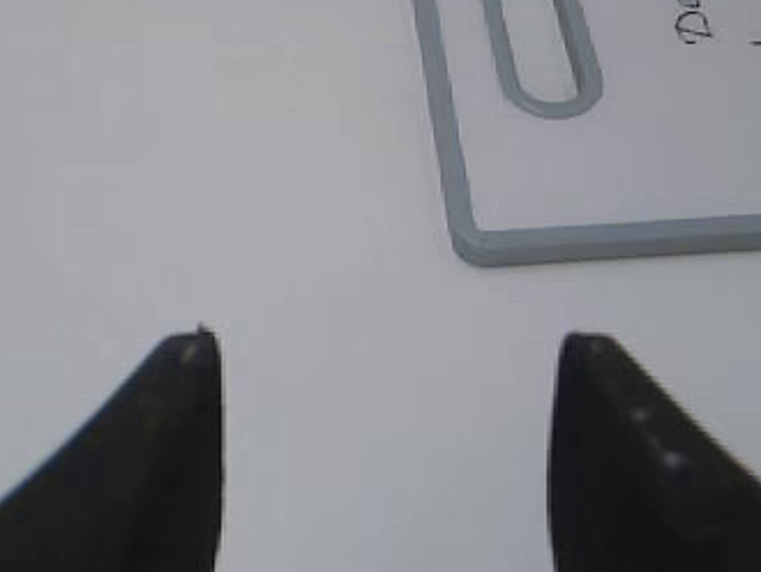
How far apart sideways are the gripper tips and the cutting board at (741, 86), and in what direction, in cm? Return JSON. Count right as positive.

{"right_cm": 14.1}

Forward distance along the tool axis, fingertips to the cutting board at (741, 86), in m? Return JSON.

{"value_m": 0.316}

